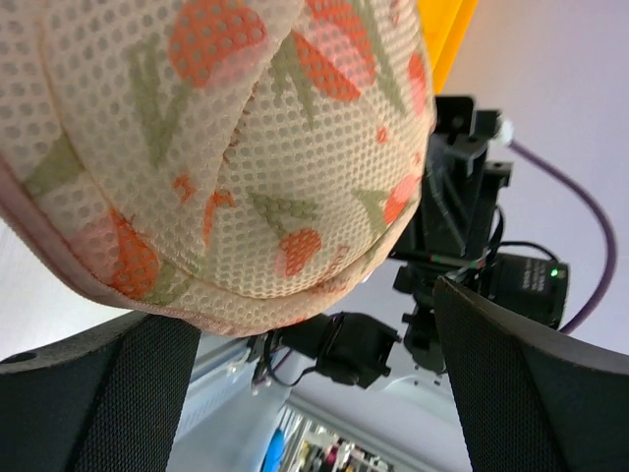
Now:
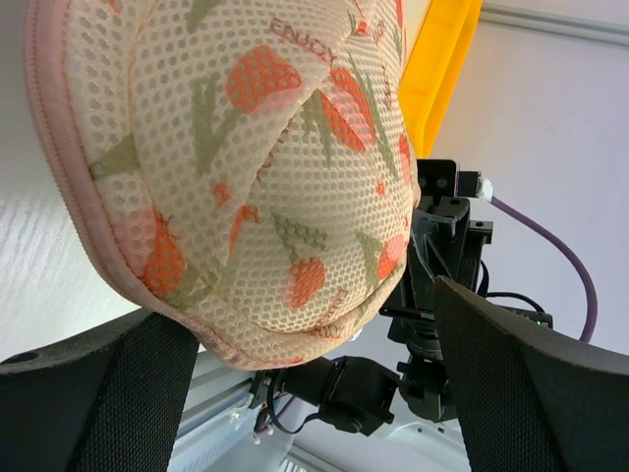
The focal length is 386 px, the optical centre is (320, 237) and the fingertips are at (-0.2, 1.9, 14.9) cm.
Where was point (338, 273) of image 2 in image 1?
[336, 233]
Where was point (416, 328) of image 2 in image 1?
[424, 277]
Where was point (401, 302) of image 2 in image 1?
[411, 244]
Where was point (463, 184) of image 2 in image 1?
[480, 123]
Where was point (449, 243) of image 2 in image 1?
[465, 182]
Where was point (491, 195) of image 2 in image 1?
[511, 137]
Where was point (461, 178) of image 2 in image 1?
[478, 117]
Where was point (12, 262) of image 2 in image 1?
out of view
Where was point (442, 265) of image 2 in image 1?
[457, 204]
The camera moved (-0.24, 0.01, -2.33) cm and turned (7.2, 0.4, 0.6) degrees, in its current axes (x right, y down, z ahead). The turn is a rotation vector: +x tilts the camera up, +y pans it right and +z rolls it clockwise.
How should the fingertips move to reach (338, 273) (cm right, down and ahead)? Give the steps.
Same point in image 1: (336, 233)
Lens distortion: small
With the camera's turn undone = (336, 233) rotated by (-7.2, -0.4, -0.6) degrees = (334, 282)
Shift in y = 282 − 273 = 9 px, too small to triangulate
Depth ≈ 10.9 cm
Right of the camera = (x − centre x) × depth / focal length = (338 − 320) × 10.9 / 386 = 0.5 cm
Down from the camera = (y − centre y) × depth / focal length = (273 − 237) × 10.9 / 386 = 1.0 cm
Offset = (right, down, depth) − fingertips = (0.5, 1.0, 10.9) − (-0.2, 1.9, 14.9) = (0.7, -0.9, -4.0) cm
Is that point where the fingertips would close? no
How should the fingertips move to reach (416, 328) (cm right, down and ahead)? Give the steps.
Same point in image 1: (424, 277)
Lens distortion: small
With the camera's turn undone = (424, 277) rotated by (-7.2, -0.4, -0.6) degrees = (424, 326)
Shift in x = 424 − 416 = 8 px, too small to triangulate
Depth ≈ 32.0 cm
Right of the camera = (x − centre x) × depth / focal length = (416 − 320) × 32.0 / 386 = 8.0 cm
Down from the camera = (y − centre y) × depth / focal length = (328 − 237) × 32.0 / 386 = 7.5 cm
Offset = (right, down, depth) − fingertips = (8.0, 7.5, 32.0) − (-0.2, 1.9, 14.9) = (8.2, 5.6, 17.1) cm
Is that point where the fingertips would close? no
